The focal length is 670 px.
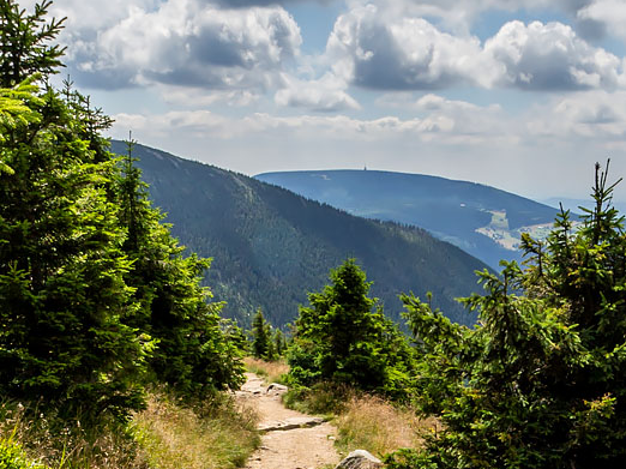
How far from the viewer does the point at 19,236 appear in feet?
34.5

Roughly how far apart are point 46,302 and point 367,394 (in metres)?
17.7

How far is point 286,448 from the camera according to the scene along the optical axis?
1901 cm

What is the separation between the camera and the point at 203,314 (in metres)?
21.5

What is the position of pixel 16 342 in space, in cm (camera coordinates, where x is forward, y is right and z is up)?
(1043, -445, -170)

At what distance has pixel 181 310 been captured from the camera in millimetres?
20849

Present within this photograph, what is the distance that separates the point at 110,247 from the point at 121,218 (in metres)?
9.44

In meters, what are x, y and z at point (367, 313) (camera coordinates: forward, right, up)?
(27.49, 2.33, -3.39)

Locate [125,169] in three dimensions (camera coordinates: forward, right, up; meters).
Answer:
(20.01, -5.26, 1.70)

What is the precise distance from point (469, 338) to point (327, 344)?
17.4 meters

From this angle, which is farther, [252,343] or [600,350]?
[252,343]

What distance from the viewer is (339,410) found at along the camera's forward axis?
24866 millimetres

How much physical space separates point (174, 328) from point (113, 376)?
966 cm

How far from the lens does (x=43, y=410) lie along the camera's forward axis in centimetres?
1037

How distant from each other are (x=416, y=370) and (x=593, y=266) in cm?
375

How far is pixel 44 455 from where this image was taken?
8402 millimetres

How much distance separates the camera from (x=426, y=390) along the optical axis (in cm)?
1163

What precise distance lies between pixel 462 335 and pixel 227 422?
412 inches

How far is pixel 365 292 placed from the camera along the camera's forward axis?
27534mm
